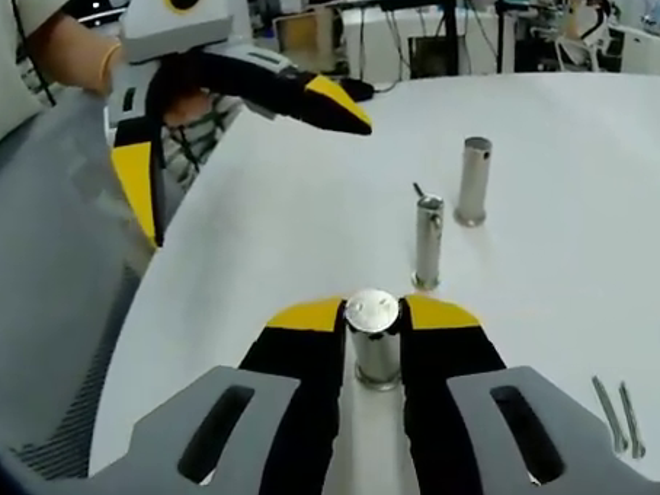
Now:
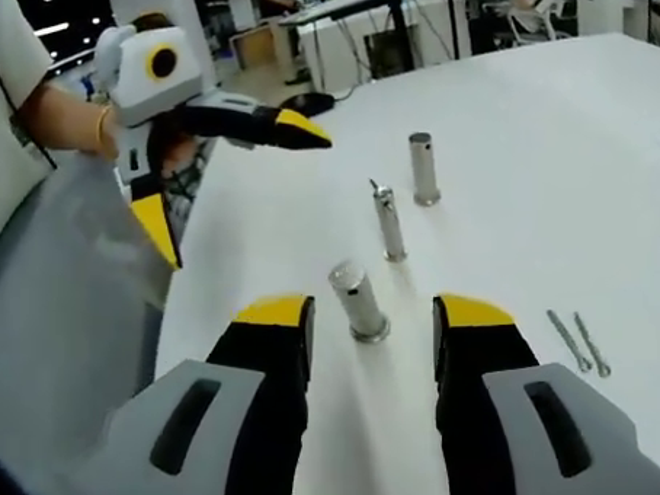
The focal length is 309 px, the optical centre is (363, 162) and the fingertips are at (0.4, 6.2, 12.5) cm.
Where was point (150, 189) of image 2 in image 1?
[139, 136]
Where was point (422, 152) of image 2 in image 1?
[478, 161]
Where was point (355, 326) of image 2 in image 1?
[364, 368]
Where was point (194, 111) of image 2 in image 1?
[212, 59]
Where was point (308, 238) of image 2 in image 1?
[324, 239]
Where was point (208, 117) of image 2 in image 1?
[228, 70]
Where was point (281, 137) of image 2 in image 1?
[309, 110]
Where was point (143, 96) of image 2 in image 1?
[154, 29]
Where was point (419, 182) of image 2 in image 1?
[464, 197]
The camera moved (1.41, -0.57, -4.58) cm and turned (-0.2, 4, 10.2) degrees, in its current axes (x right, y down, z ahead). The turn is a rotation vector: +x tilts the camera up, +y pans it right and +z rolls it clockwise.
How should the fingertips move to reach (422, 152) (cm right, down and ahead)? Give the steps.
Same point in image 1: (478, 161)
Lens distortion: too large to triangulate
Estimated depth ≈ 24.7 cm
Right of the camera = (x - centre x) × depth / focal length = (422 - 363) × 24.7 / 309 = 4.7 cm
Down from the camera = (y - centre y) × depth / focal length = (152 - 162) × 24.7 / 309 = -0.8 cm
From the fingertips = (right, down, depth) - fingertips = (4.7, -0.8, 24.7) - (0.4, 6.2, 12.5) = (4.3, -7.0, 12.2) cm
Between the fingers? no
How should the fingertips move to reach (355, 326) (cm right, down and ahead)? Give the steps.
Same point in image 1: (364, 368)
Lens distortion: too large to triangulate
Estimated depth ≈ 16.8 cm
Right of the camera ≈ -0.5 cm
Down from the camera ≈ 9.9 cm
From the fingertips = (right, down, depth) - fingertips = (-0.5, 9.9, 16.8) - (0.4, 6.2, 12.5) = (-0.9, 3.7, 4.3) cm
Between the fingers? no
